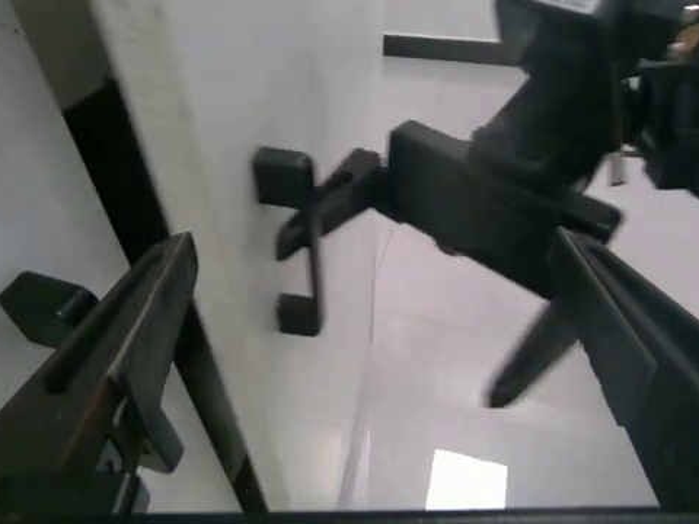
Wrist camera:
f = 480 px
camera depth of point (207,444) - 0.297 metres
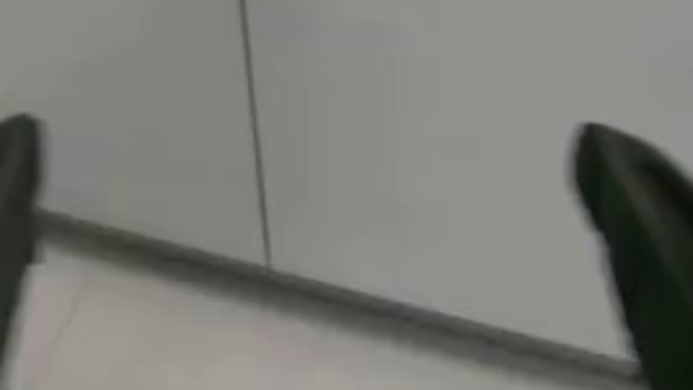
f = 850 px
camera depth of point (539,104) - 0.582 metres
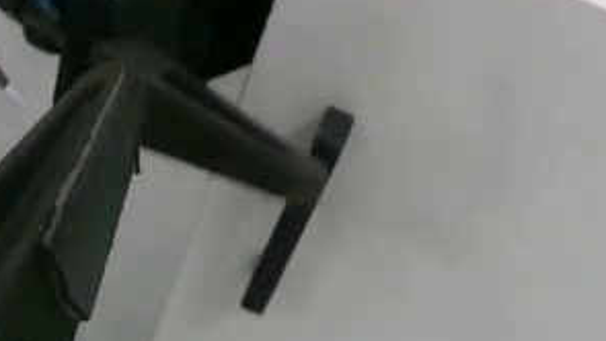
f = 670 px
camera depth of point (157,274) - 0.644 metres
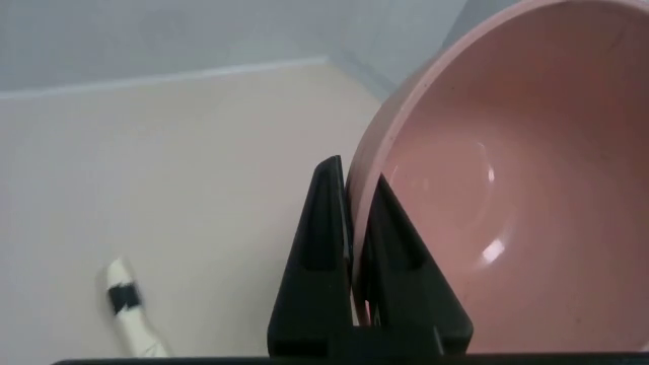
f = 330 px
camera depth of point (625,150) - 0.141 metres
